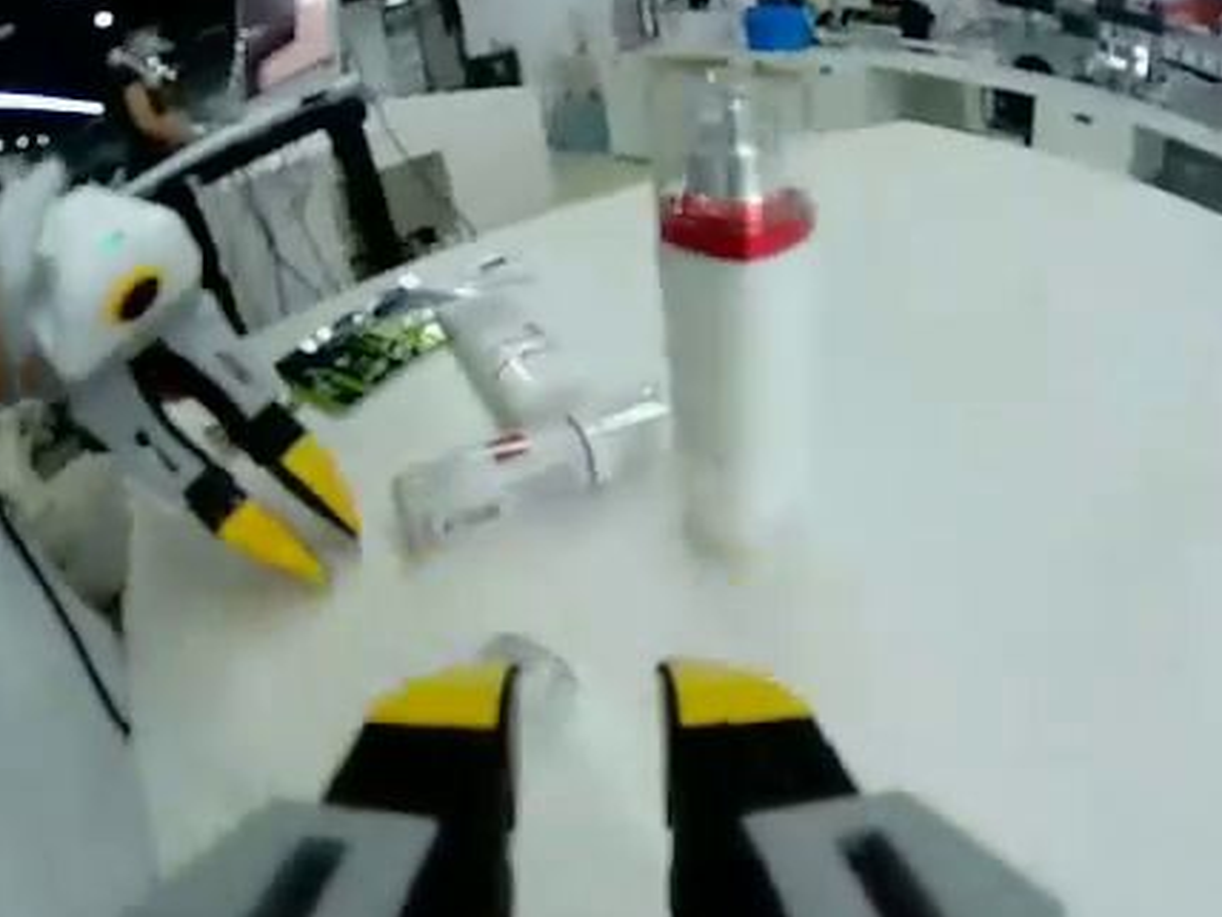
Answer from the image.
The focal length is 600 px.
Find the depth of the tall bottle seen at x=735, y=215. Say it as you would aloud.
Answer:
Six inches.
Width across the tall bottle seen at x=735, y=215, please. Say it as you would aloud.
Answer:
Two inches.
